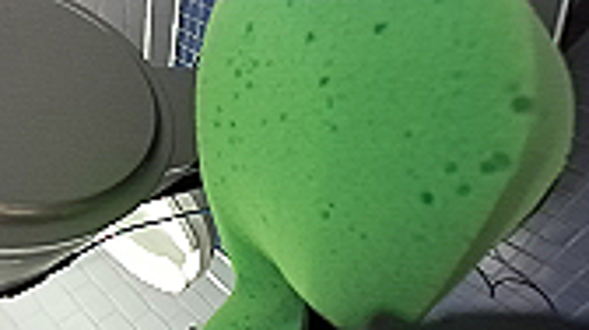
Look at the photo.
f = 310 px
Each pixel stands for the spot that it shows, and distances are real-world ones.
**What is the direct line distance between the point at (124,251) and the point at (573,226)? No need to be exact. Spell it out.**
forty-one inches

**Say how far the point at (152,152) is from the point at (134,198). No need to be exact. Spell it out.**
one inch

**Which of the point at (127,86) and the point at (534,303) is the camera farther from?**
the point at (534,303)

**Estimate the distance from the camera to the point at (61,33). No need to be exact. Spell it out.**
six inches

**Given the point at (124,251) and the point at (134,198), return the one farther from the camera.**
the point at (124,251)

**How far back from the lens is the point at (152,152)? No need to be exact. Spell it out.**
six inches

